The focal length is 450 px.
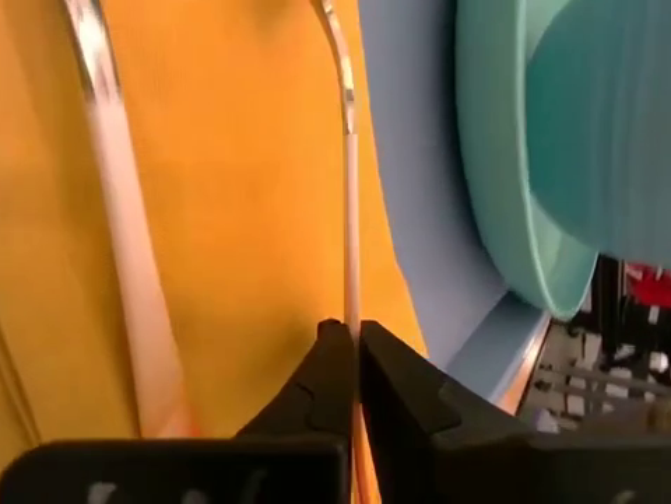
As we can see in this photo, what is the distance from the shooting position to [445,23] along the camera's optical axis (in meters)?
0.176

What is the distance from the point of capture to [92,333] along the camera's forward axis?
0.245 feet

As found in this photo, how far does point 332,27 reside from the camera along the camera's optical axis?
10.8 centimetres

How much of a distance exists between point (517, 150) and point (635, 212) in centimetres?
7.2

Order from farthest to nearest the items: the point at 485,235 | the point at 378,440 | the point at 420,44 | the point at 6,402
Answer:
the point at 485,235 → the point at 420,44 → the point at 378,440 → the point at 6,402

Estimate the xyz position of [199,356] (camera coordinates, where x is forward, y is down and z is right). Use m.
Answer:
(0.095, 0.022, -0.029)

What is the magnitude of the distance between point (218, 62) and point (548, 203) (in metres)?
0.206

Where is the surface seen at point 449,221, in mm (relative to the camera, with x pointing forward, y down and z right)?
(200, -13, 49)

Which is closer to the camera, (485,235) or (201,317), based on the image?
(201,317)

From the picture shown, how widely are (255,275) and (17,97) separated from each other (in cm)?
5.8

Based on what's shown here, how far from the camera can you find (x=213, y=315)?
9.7cm

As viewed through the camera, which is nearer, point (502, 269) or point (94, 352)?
point (94, 352)

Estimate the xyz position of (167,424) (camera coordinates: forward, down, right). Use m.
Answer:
(0.088, 0.035, -0.034)

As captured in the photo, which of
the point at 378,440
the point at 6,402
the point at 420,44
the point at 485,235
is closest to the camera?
the point at 6,402

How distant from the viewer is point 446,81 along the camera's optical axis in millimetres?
183

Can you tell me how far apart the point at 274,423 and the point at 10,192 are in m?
0.049

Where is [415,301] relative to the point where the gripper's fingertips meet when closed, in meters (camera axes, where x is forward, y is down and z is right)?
(0.072, -0.001, 0.028)

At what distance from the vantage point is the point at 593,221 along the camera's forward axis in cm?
22.6

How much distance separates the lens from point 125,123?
0.236 feet

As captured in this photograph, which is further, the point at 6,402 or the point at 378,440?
the point at 378,440

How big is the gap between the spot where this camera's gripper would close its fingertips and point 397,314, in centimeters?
5.2

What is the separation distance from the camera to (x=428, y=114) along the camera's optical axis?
0.173 metres

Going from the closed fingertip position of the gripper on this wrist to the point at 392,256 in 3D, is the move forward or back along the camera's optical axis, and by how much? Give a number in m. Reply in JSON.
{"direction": "forward", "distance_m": 0.040}

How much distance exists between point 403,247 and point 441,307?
1.84 inches

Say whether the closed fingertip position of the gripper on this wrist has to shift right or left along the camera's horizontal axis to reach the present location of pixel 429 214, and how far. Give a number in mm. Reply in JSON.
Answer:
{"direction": "right", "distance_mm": 34}

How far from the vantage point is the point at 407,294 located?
16.3 cm
